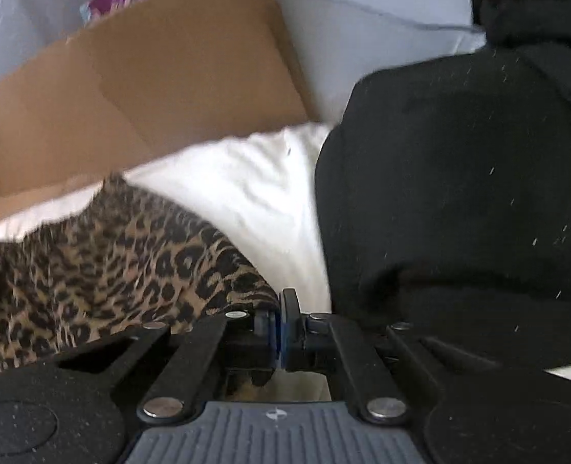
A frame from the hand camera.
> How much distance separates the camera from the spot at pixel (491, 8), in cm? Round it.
30 cm
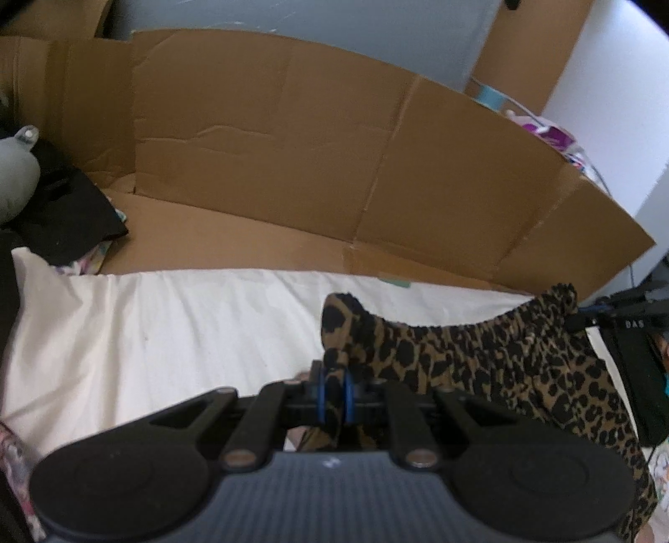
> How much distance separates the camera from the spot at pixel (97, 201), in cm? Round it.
25 cm
